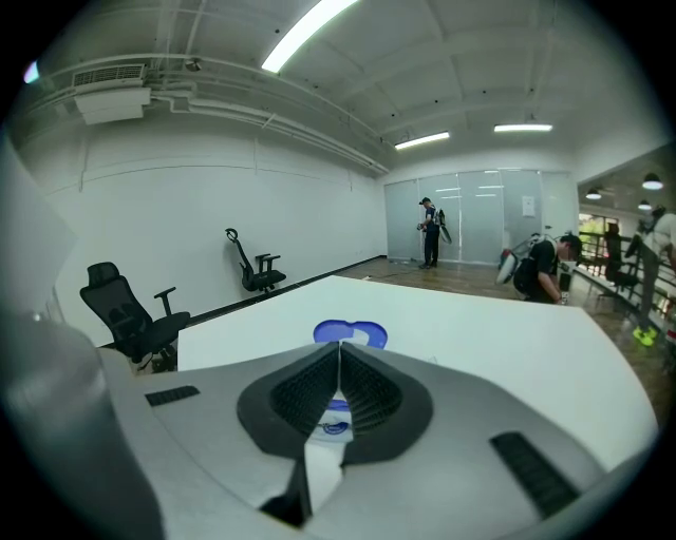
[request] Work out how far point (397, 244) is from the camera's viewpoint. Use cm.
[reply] The camera depth at point (397, 244) is 449 cm.
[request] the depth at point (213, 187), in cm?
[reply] Point (213, 187) lies at roughly 170 cm from the camera.
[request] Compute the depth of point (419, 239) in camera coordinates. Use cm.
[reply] Point (419, 239) is at a depth of 403 cm.
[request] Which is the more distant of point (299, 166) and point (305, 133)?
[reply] Ranking point (299, 166) and point (305, 133) by depth, the farther comes out as point (299, 166).
